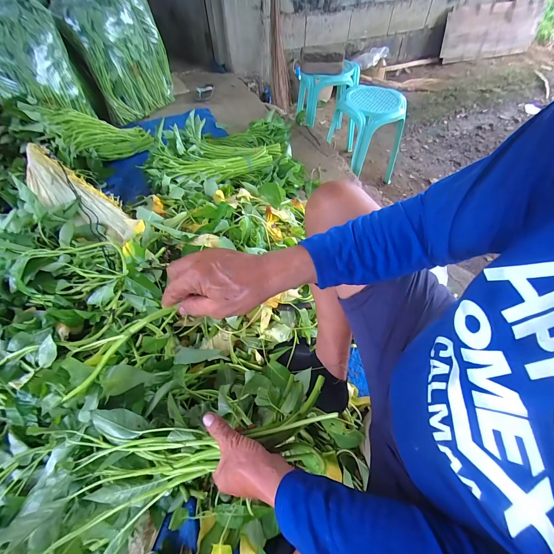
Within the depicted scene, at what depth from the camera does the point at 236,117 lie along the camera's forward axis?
5.449ft

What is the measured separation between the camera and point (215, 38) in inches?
71.76

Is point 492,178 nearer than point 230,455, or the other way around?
point 492,178

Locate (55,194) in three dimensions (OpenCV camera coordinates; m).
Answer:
(-0.668, -0.250, 0.848)

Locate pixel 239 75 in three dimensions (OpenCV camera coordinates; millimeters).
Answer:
(-273, -1480, 2059)

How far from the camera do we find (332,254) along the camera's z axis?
1.130ft

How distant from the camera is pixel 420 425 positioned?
309 mm

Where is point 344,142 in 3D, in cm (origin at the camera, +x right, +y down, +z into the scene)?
(48.3, -95.9, 200.2)

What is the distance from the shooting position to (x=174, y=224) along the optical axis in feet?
2.887

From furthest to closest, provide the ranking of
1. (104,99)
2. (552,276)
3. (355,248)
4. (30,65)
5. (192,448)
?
(104,99)
(30,65)
(192,448)
(355,248)
(552,276)

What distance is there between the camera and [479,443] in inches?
9.82

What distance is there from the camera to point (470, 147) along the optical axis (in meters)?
2.216

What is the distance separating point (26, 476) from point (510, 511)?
71.9cm

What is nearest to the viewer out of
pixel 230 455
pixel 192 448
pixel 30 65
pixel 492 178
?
pixel 492 178

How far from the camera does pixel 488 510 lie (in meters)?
0.238

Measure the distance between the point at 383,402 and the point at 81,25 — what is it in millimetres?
1832

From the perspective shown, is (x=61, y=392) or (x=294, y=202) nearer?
(x=61, y=392)

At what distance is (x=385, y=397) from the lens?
445 millimetres

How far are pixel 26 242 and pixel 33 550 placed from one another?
0.690m

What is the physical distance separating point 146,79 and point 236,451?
1.837m

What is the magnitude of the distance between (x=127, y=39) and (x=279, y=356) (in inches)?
64.47

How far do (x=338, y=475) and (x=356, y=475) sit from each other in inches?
2.60

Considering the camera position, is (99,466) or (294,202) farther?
(294,202)
